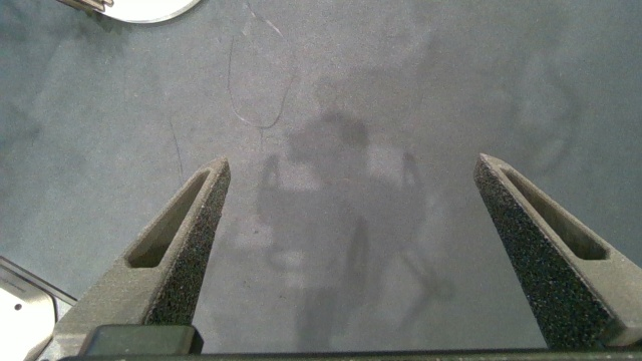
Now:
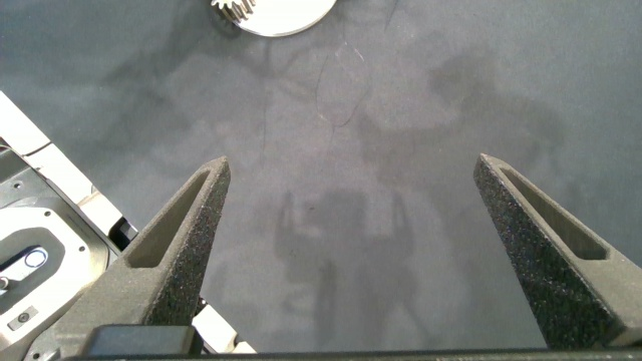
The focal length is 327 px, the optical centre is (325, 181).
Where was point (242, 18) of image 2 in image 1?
[104, 4]
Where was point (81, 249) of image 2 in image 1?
[20, 306]
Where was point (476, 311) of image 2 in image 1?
[464, 312]
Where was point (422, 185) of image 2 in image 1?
[382, 182]
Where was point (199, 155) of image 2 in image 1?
[106, 193]
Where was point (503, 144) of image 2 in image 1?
[475, 115]
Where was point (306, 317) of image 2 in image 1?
[276, 349]
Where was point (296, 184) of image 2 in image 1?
[231, 207]
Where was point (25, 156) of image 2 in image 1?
out of view
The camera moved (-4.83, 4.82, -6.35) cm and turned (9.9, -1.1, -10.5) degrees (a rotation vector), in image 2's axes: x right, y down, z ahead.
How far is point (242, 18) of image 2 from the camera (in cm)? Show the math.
Same point in image 1: (104, 4)
Lens distortion: small
Without the rotation = (104, 4) rotated by (-9.9, 1.1, 10.5) degrees = (158, 40)
Parallax in x = 158 - 242 = -84 px
Pixels from centre = 158 - 325 = -167 px
Depth = (focal length * move right - pixels from centre * move ahead) / parallax = (327 * (-4.83) - (-167) * (-6.35)) / (-84) = (-1579.41 - 1060.45) / (-84) = -2639.86 / (-84) = 31.4 cm
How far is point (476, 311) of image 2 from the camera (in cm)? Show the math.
Same point in image 1: (464, 312)
Lens distortion: small
Without the rotation = (464, 312) rotated by (-9.9, 1.1, 10.5) degrees = (451, 412)
Parallax in y = 412 - 311 = 101 px
Pixels from centre = 412 - 181 = 231 px
Depth = (focal length * move down - pixels from centre * move ahead) / parallax = (327 * 4.82 - 231 * (-6.35)) / 101 = (1576.14 - (-1466.85)) / 101 = 3042.99 / 101 = 30.1 cm
